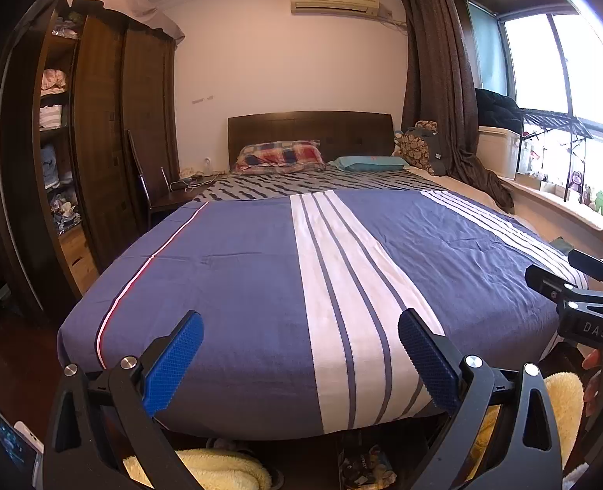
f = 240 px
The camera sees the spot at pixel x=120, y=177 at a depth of 1.24 m.
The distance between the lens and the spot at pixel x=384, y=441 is 0.49 m.
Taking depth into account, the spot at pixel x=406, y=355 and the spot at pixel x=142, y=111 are 2.10 m apart.
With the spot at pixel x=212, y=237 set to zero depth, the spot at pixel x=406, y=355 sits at -0.38 m.
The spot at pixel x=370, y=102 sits 1.88 m from the camera.
